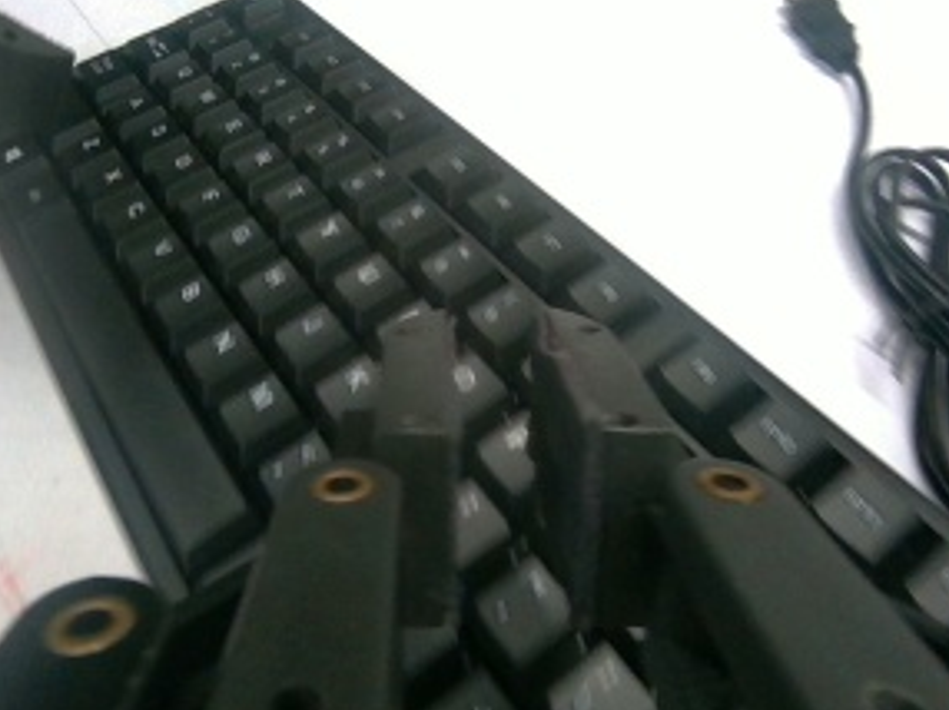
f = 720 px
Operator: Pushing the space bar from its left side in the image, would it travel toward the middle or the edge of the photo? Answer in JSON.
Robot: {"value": "the middle"}
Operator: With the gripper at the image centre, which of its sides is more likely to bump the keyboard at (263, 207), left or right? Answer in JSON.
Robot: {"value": "left"}
